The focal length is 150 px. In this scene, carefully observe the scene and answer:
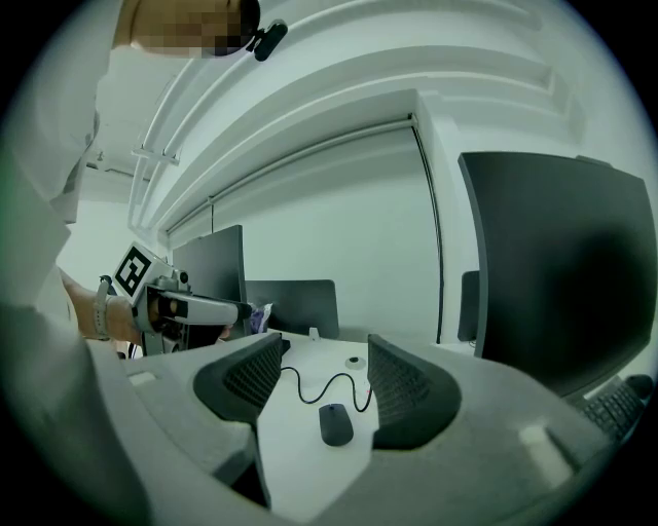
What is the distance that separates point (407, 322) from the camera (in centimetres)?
68.9

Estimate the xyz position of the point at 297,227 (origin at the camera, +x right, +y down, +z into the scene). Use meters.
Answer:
(-0.172, -0.200, 0.895)

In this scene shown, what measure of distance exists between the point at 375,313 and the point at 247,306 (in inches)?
26.55

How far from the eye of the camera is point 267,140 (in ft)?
2.349

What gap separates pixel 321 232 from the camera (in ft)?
2.751

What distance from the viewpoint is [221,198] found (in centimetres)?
119.9

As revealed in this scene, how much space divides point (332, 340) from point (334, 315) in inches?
4.74

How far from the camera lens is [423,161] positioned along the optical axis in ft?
2.010

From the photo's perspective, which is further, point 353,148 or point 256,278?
point 256,278

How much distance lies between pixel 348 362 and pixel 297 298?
0.302 metres

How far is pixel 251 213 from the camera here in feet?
3.415

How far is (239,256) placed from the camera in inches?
13.00

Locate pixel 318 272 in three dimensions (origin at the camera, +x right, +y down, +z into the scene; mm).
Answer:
(-48, 63, 860)

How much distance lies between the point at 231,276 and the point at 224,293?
2.23 inches

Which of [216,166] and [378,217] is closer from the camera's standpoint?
[378,217]

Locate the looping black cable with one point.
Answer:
(314, 401)

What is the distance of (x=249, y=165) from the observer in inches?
36.06

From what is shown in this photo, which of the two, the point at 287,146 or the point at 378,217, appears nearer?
the point at 378,217
